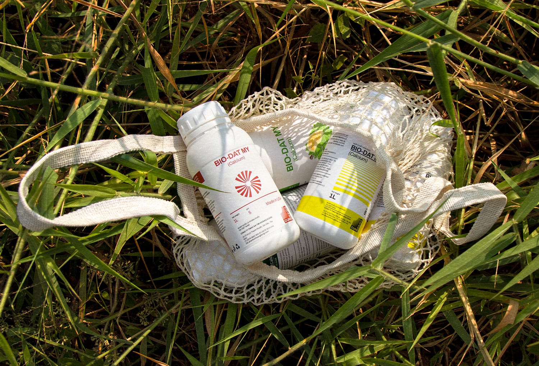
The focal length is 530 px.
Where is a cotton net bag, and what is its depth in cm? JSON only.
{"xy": [326, 106], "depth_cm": 79.0}
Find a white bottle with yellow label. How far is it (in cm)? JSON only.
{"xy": [340, 190], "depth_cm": 71.1}
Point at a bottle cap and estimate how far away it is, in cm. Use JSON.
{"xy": [201, 119], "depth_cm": 68.9}
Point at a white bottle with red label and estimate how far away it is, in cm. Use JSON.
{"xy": [238, 183], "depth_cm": 69.0}
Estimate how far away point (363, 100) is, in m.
0.75
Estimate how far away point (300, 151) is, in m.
0.77
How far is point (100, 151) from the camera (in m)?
0.70
